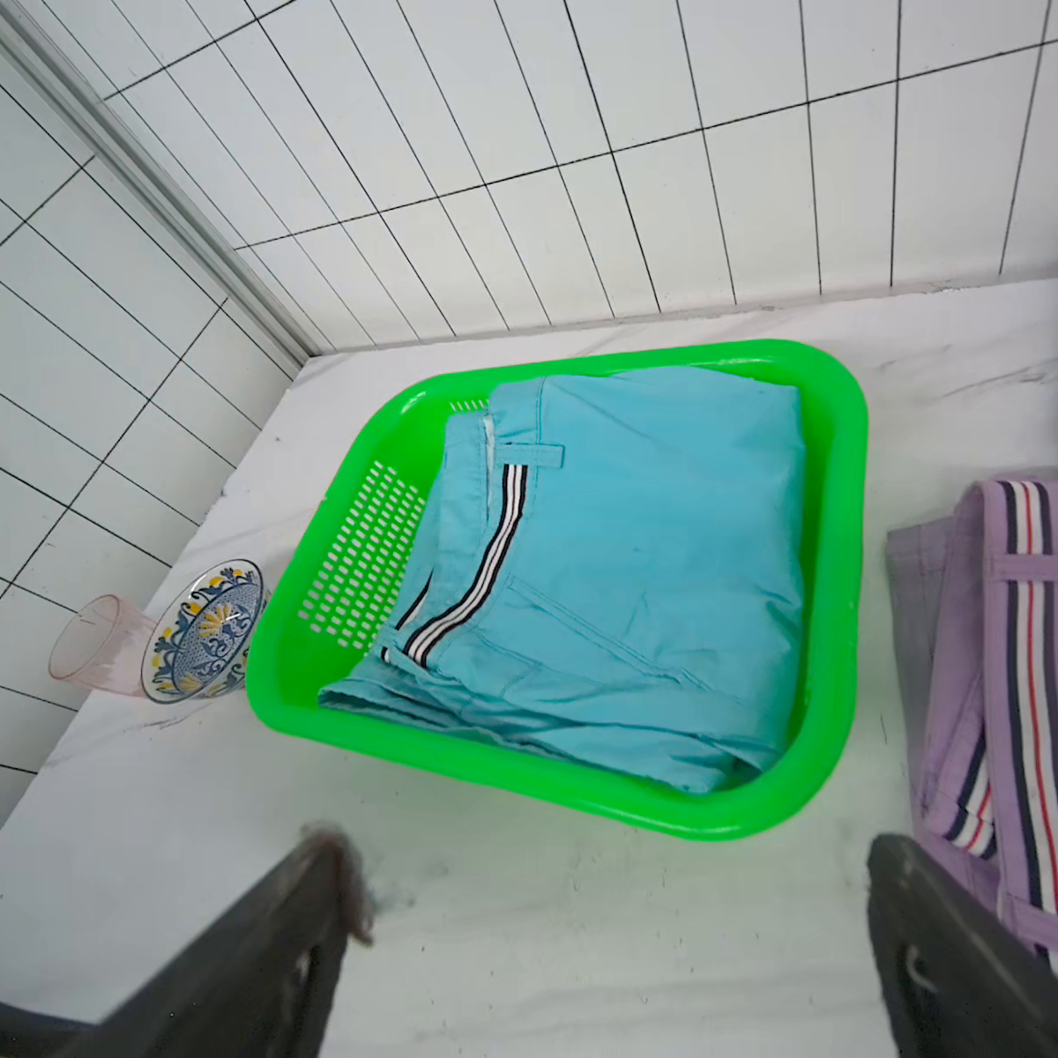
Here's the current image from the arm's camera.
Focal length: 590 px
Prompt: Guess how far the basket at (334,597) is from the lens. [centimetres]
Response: 44.1 centimetres

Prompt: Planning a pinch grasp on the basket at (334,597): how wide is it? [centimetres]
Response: 26.5 centimetres

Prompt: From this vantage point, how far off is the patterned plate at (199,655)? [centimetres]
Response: 52.3 centimetres

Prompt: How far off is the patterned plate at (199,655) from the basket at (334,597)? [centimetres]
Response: 18.8 centimetres

